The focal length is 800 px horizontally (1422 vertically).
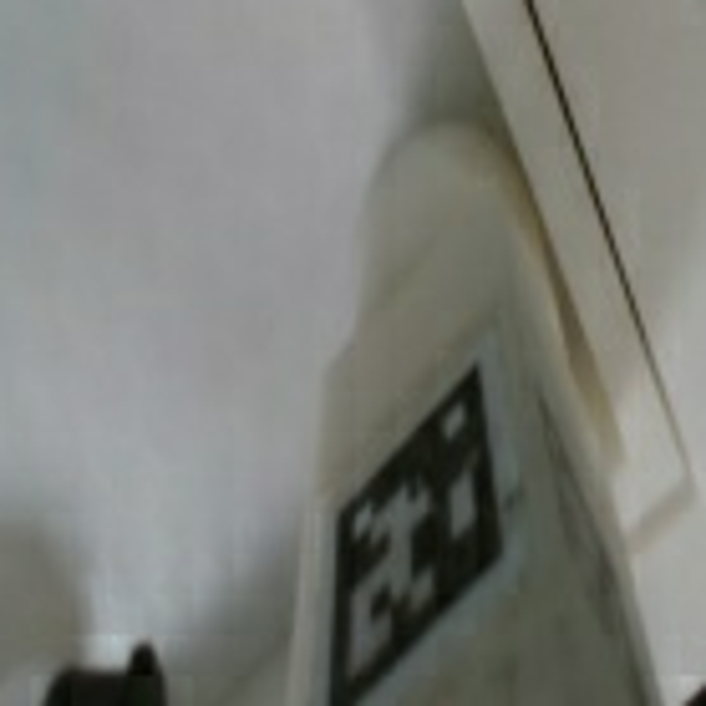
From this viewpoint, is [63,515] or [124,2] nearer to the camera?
[124,2]

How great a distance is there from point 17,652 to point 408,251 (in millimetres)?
95

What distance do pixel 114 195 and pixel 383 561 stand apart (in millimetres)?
74

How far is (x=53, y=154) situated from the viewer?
0.138 meters

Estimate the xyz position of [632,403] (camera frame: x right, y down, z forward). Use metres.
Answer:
(0.042, 0.004, 0.117)

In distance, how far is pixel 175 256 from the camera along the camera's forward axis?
142mm

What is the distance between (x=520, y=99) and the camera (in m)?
0.106

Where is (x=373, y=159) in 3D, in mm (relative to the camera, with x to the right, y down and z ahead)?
(3, -18, 136)

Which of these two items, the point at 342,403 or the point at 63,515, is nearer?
the point at 342,403

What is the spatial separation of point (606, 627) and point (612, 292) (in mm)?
46

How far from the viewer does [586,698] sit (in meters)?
0.060

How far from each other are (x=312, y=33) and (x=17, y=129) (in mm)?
49

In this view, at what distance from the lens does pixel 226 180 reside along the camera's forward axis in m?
0.138

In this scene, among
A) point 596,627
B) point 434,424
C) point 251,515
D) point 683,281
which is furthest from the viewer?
point 251,515

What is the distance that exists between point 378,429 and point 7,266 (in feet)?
0.251

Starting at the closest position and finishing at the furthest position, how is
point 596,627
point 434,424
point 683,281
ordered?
1. point 596,627
2. point 434,424
3. point 683,281

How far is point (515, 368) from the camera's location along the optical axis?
0.283 ft

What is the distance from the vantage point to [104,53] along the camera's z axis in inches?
5.23

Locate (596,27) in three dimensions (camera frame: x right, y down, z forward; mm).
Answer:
(32, -24, 103)

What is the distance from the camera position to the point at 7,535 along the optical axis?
0.158 metres

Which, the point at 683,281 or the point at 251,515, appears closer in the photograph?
the point at 683,281

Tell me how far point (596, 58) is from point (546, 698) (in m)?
0.059

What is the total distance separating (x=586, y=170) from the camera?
0.110 meters
